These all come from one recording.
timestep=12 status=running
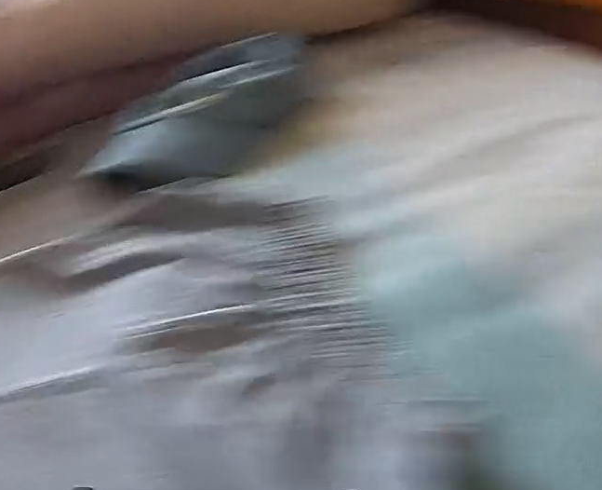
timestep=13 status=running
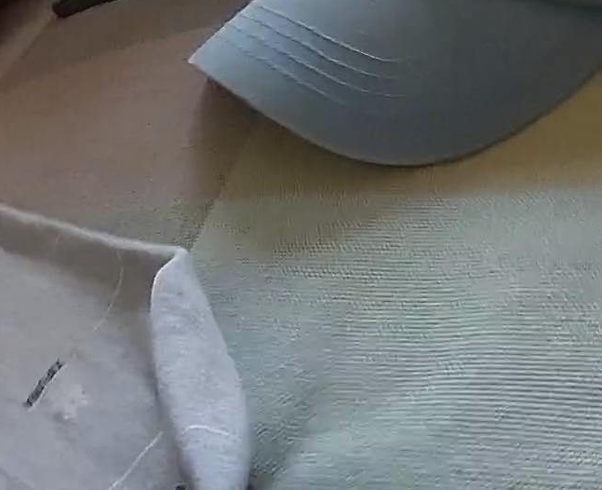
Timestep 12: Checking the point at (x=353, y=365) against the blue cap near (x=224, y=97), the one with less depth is the point at (x=353, y=365).
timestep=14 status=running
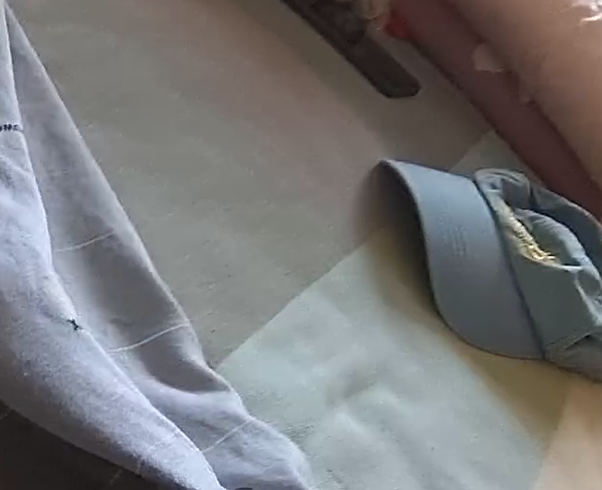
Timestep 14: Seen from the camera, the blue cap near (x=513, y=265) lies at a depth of 45.1 centimeters.
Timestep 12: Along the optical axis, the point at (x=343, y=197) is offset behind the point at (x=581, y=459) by 24.6 centimeters.
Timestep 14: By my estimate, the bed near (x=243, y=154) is 39.6 centimeters from the camera.
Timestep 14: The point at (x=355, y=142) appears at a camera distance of 49.2 centimeters.
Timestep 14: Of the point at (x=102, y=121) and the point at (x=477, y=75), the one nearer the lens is the point at (x=102, y=121).
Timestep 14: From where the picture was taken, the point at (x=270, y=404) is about 28.7 centimeters away.
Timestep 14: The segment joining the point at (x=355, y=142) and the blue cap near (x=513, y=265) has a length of 13.9 centimeters.
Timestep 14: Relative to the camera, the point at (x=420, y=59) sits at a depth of 73.1 centimeters.
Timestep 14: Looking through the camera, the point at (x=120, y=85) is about 36.9 centimeters away.
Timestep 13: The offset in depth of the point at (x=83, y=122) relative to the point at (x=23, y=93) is -6.6 centimeters.
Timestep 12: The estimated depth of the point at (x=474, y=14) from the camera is 88.1 centimeters.
